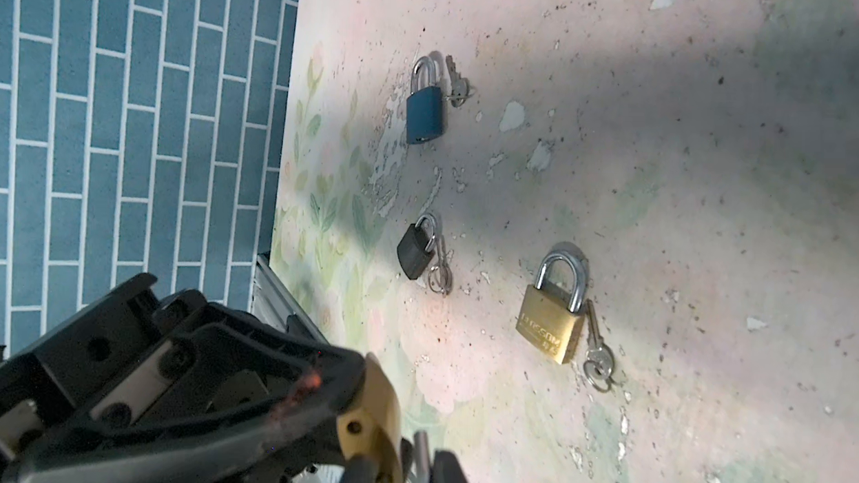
Q: If y coordinates were measured upward from the bottom edge of the photo, which of the blue padlock near (x=426, y=97) or the black padlock near (x=417, y=244) would have the smaller y?
A: the black padlock
Q: In a coordinate system for this image where y increases upward, would the gold lock near (x=550, y=318) get a higher y value than the blue padlock near (x=426, y=97)?
A: no
Q: If the arm must grab whichever item is horizontally nearer the right edge of the image, which does it take, the black padlock near (x=417, y=244) or the gold lock near (x=550, y=318)?
A: the gold lock
Q: If this photo were flipped horizontally, would the gold lock near (x=550, y=318) appear on the left or right side of the gripper?
A: left
Q: Which of the gold lock near (x=550, y=318) or the black padlock near (x=417, y=244) has the larger y coordinate if y increases downward in the image?
A: the gold lock
